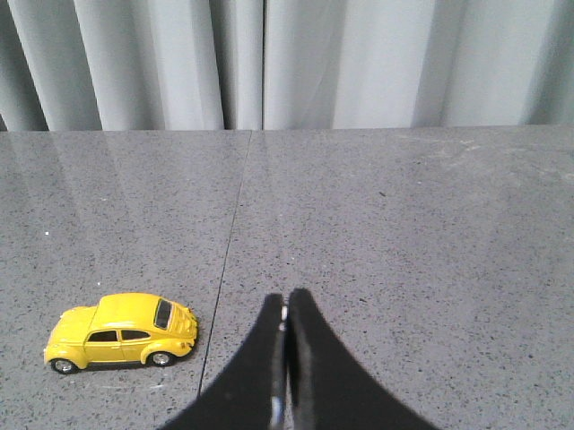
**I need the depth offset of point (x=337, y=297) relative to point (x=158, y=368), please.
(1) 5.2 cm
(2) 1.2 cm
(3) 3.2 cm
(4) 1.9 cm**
1

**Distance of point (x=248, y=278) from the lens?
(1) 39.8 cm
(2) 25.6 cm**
1

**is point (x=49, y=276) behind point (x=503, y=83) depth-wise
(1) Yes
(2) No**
2

